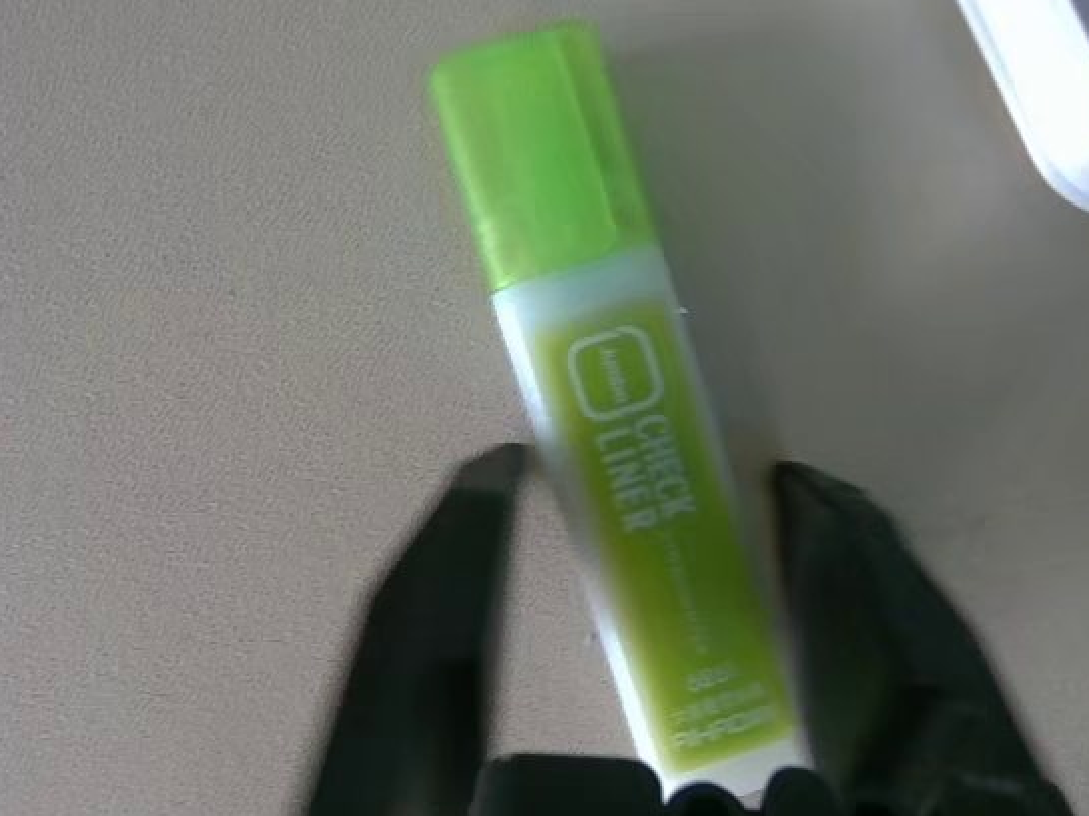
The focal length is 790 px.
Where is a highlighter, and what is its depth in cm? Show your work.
Position in the image: (610, 397)
Edge pixels: (539, 441), (703, 390)
Size in the image = √((703 − 539)² + (441 − 390)²) = 172 px
Real size ≈ 2.3 cm
Depth = focal length × real size ÷ size in the image = 790 × 2.3 ÷ 172 = 10.6 cm
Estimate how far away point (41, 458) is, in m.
0.12
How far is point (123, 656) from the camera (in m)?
0.12
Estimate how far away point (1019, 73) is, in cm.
11.6
